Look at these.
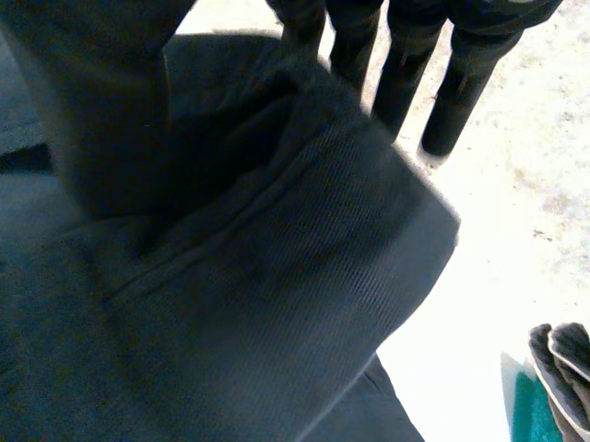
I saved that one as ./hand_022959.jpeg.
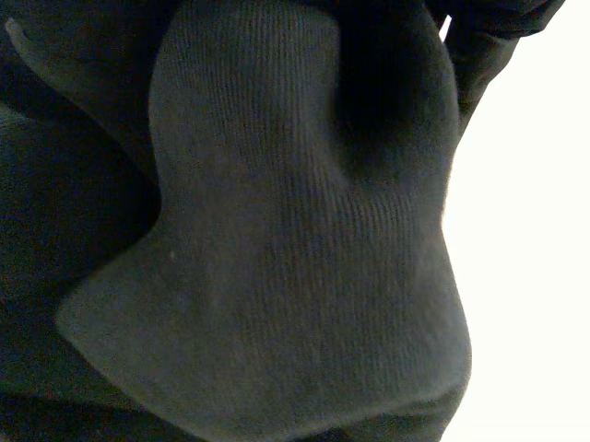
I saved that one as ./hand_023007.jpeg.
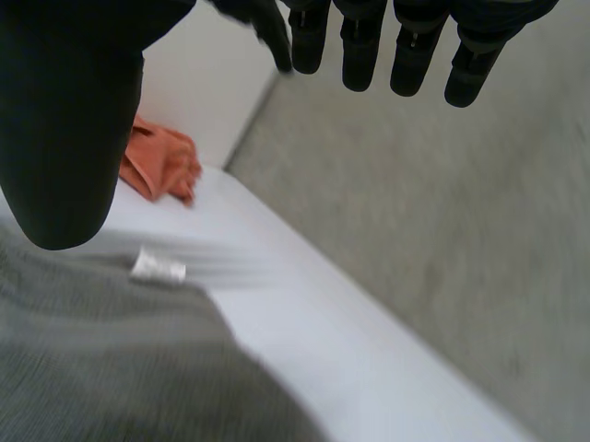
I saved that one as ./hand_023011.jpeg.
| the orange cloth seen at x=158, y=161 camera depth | 55 centimeters |
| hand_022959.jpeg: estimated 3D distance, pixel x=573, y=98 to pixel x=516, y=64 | 9 centimeters |
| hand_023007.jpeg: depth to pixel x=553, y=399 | 44 centimeters |
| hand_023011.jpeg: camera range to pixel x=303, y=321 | 48 centimeters |
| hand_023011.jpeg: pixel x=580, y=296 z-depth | 53 centimeters |
